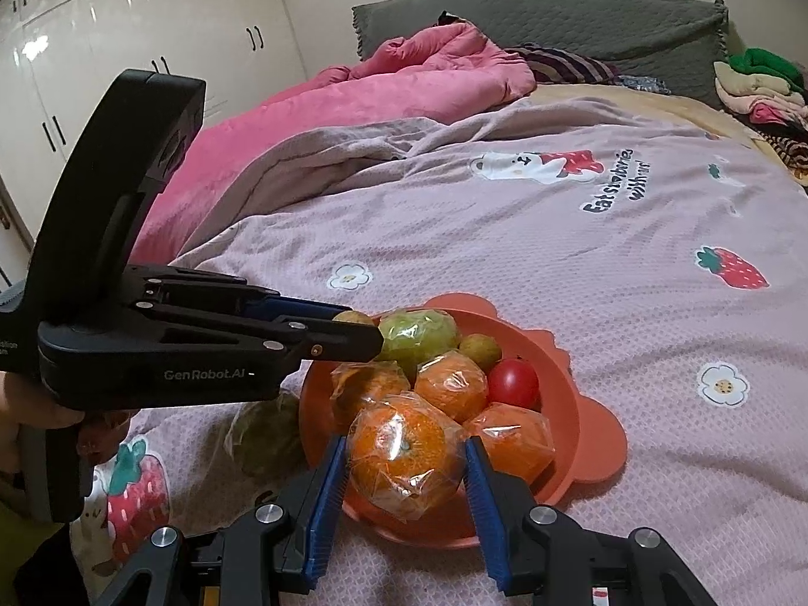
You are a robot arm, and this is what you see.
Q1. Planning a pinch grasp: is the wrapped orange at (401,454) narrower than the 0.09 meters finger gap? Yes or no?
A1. yes

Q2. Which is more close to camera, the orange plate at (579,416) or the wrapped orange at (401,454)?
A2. the wrapped orange

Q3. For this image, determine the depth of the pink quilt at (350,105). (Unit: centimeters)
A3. 46.6 centimeters

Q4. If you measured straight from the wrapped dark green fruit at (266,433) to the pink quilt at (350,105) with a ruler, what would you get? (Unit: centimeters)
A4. 52.8 centimeters

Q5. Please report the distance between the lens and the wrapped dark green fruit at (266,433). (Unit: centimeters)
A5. 16.8 centimeters

